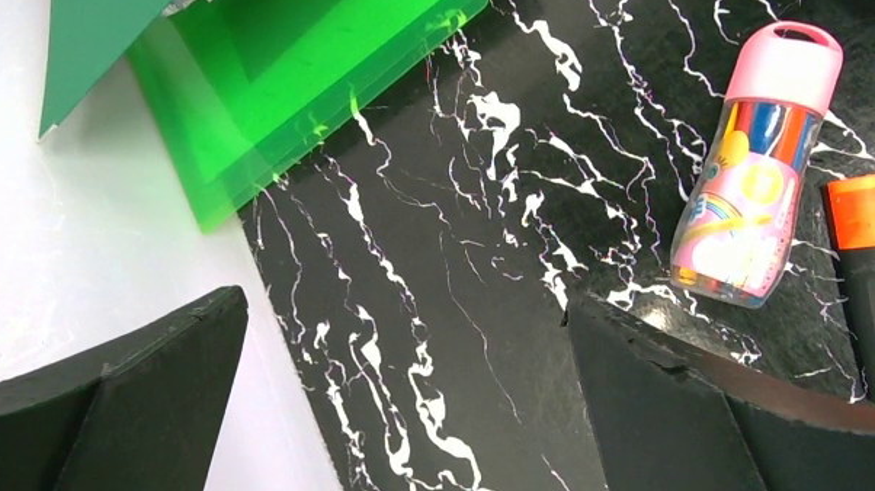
1. What's the remaining forward stroke to the orange-red cap at <852, 198>?
[A] 5.8 in
[B] 8.8 in
[C] 3.8 in
[C]
2. What distance lies between the pink cap at <781, 70> and the tips of the gripper?
[A] 12.6 in
[B] 8.7 in
[B]
3. How far apart sideways are the gripper tips and the orange-red cap at <852, 198>, and in what direction?
[A] left: 8.0 in
[B] right: 8.0 in
[B]
